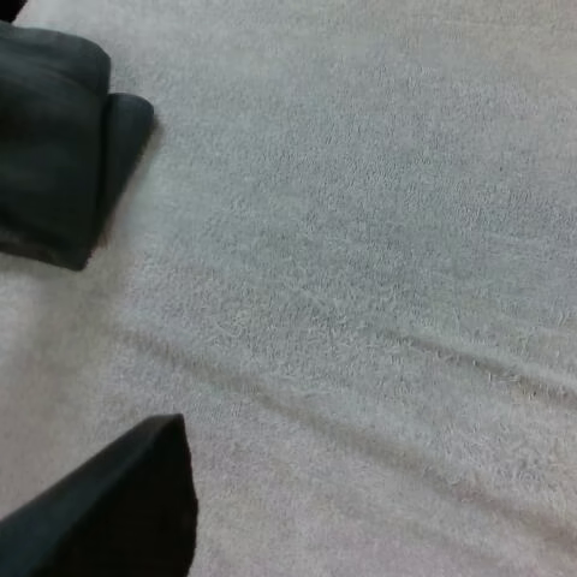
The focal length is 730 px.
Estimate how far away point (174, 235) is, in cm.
53.7
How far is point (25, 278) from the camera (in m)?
0.565
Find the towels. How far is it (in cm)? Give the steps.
Pixel: (54, 144)
Edges: (77, 36), (77, 269)
Apparent span = 269 - 36 = 233 px
Actual span: about 18.6 cm
Depth = focal length * actual span / apparent span = 730 * 18.6 / 233 = 58.3 cm
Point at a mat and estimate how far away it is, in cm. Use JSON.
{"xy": [457, 350], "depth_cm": 43.4}
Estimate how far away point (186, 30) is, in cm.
62.1
